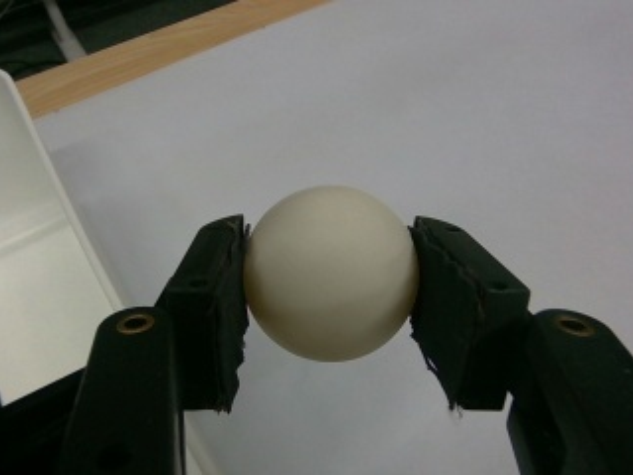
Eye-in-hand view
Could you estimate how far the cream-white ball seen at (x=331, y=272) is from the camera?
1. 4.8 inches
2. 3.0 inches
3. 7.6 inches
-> 2
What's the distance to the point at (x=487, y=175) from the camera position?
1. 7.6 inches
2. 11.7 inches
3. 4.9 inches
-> 2
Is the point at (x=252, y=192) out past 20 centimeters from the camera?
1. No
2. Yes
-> 2
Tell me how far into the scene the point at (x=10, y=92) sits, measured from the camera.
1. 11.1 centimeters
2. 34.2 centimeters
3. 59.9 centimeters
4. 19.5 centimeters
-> 4
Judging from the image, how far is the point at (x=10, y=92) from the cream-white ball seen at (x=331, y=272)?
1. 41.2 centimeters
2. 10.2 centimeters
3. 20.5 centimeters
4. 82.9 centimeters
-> 3
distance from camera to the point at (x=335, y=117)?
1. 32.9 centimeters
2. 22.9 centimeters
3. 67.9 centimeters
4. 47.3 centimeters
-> 1
